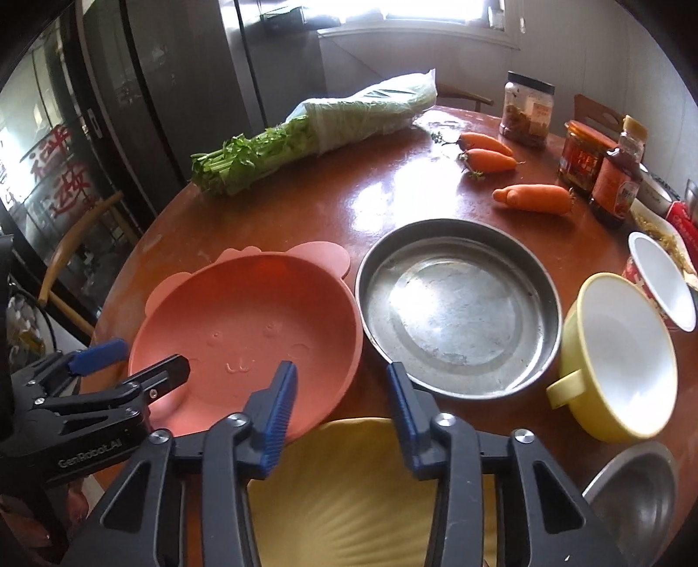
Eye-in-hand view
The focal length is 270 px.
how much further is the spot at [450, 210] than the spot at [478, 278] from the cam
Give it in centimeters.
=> 5 centimetres, approximately.
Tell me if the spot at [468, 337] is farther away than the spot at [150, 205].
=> No.
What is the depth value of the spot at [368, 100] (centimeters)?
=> Somewhere near 29 centimetres.
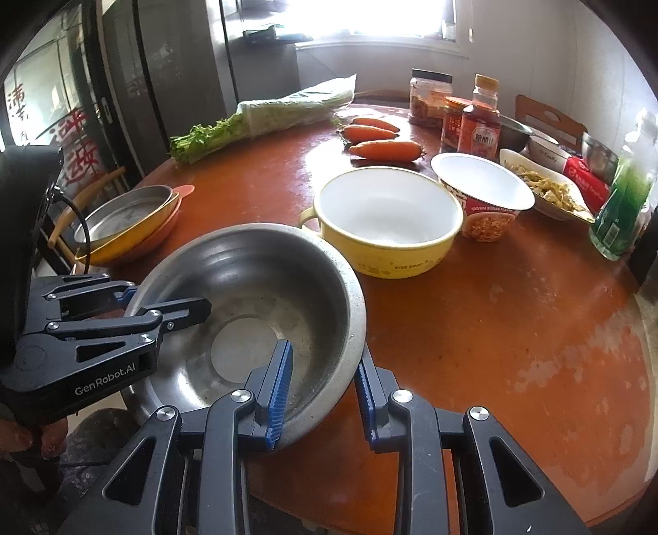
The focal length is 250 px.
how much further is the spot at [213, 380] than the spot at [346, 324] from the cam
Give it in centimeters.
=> 3 centimetres, approximately.
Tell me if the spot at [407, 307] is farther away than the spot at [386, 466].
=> Yes.
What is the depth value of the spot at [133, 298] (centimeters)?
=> Somewhere near 13 centimetres.
